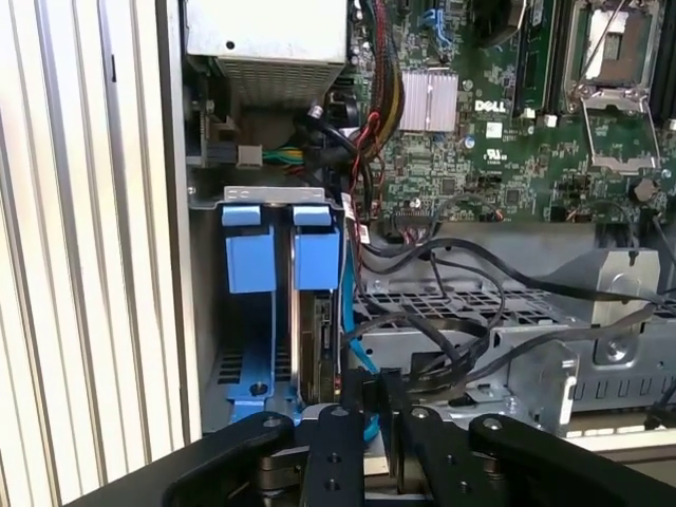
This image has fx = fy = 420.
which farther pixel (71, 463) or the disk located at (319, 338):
pixel (71, 463)
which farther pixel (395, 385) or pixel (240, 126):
pixel (240, 126)
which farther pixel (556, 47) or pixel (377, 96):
pixel (556, 47)
